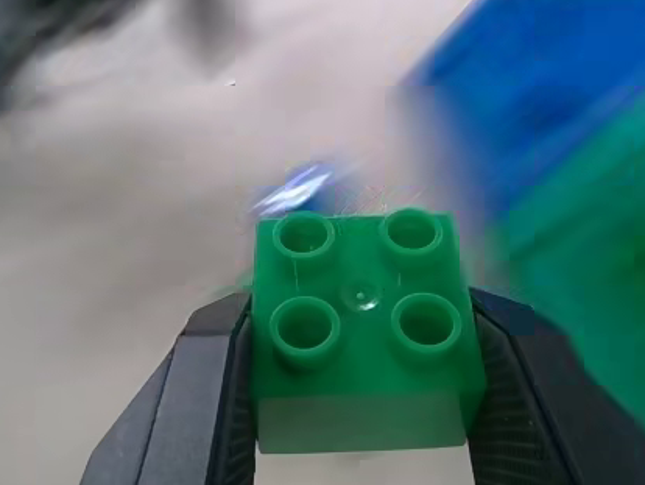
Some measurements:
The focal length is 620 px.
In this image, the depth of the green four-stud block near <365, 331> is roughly 83 millimetres.
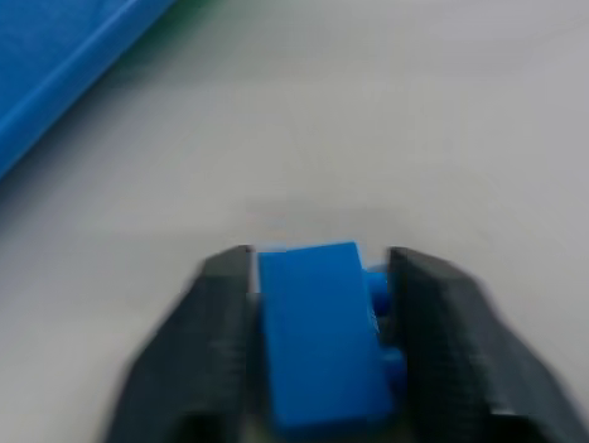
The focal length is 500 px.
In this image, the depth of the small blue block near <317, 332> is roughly 82 millimetres.
